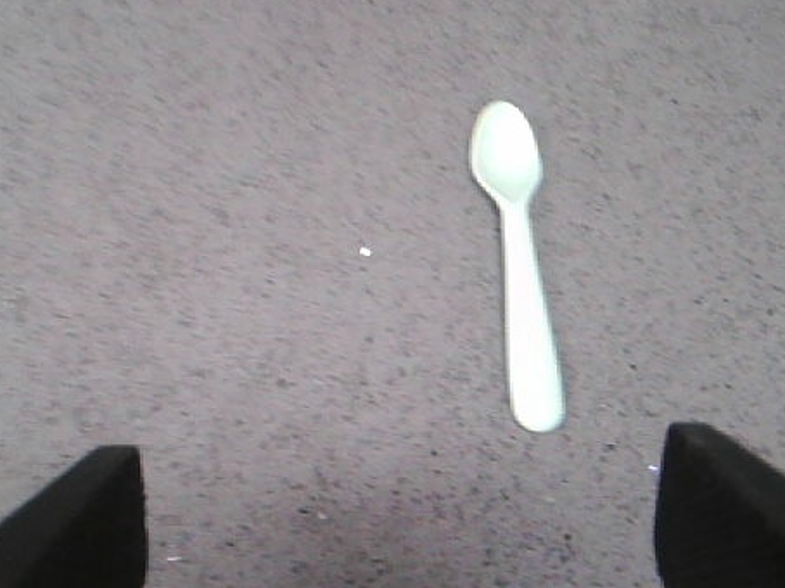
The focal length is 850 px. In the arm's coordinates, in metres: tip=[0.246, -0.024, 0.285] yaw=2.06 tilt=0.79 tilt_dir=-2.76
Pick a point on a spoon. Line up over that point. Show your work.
Spoon: pixel (507, 168)
Spot straight below the gripper: (324, 581)
Gap right in the picture ~ 0.077 m
Gap up in the picture ~ 0.177 m
Picture right, in the arm's axes = (cos(yaw), sin(yaw)) = (cos(2.06), sin(2.06)) = (-0.470, 0.883)
Picture up, in the arm's axes = (-sin(yaw), cos(yaw)) = (-0.883, -0.470)
Move = gap right * picture right + gap up * picture up = 0.077 * (-0.470, 0.883) + 0.177 * (-0.883, -0.470) = (-0.192, -0.015) m
Goal = tip + move = (0.246, -0.024) + (-0.192, -0.015) = (0.054, -0.039) m
Length of the move = sqrt((-0.192)**2 + (-0.015)**2) = 0.193 m
Lined up to begin with (within 0.02 m)? 0.193 >= 0.02, so no
